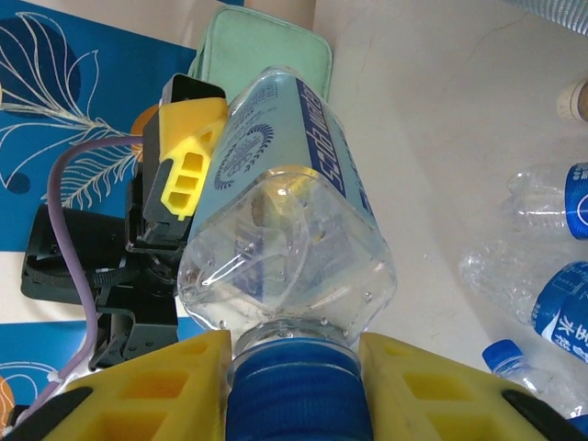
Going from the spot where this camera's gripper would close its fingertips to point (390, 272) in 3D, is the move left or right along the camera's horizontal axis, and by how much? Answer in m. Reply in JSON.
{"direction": "right", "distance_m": 0.027}

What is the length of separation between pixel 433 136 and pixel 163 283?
345 millimetres

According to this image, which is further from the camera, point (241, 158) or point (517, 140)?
point (517, 140)

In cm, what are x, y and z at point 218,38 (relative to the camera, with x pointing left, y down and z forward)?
(11.3, -27.9, 54.8)

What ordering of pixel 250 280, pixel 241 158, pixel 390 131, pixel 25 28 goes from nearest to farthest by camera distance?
pixel 250 280 → pixel 241 158 → pixel 390 131 → pixel 25 28

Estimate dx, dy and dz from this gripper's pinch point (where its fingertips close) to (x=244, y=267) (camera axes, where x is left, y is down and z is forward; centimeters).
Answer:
(1.4, -2.1, 0.2)

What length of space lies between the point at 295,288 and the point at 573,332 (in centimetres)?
23.7

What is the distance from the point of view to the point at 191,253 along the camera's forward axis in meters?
0.10

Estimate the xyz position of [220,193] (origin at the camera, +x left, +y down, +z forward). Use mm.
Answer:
(22, -8, 111)

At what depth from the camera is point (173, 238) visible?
0.20 m

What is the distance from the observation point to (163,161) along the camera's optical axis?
169 mm

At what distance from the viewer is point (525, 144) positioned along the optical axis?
1.091 ft

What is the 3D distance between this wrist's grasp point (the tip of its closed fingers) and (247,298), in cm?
1.9

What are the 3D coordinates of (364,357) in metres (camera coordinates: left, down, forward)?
(-0.017, 0.033, 0.086)

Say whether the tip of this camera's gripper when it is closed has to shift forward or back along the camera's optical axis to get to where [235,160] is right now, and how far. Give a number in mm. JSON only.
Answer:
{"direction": "forward", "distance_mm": 27}

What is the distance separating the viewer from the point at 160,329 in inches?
11.60

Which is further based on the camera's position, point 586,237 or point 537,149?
point 537,149

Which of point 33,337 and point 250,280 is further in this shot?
point 33,337

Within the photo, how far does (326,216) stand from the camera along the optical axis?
9.8 cm

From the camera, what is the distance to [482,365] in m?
0.35

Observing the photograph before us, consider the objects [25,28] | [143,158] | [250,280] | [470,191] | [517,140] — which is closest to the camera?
[250,280]

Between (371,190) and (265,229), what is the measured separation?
450mm

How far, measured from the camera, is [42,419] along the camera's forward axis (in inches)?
2.16

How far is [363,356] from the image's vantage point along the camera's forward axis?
0.287 feet

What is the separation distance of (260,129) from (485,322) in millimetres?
332

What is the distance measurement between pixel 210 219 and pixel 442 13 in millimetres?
463

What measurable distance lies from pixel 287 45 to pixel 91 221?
1.543 feet
